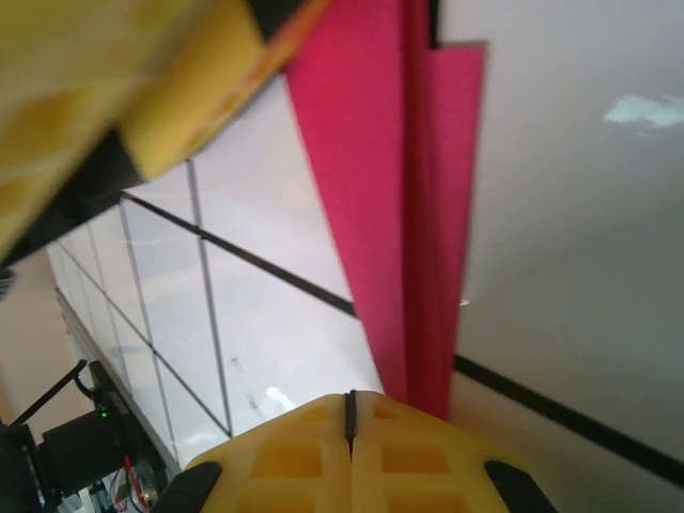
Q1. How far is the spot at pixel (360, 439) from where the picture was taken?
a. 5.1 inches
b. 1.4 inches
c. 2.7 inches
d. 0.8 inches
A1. c

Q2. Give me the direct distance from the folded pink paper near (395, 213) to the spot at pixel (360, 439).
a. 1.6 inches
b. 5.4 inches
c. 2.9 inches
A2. a

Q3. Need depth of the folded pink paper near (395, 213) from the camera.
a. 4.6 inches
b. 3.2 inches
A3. b

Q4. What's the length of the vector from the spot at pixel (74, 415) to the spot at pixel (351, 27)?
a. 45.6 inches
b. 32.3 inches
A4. b

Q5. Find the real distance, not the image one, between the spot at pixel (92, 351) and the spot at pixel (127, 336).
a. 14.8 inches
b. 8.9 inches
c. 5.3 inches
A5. b

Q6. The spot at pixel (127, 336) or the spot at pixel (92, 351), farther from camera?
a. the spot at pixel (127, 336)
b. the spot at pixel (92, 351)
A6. b

